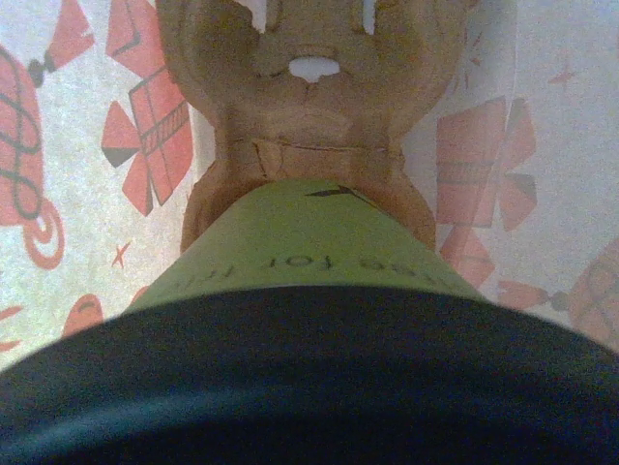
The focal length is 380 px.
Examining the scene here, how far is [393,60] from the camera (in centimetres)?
12.5

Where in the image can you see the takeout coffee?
[309,242]

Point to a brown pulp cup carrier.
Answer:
(309, 107)

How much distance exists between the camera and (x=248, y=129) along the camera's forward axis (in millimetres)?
131
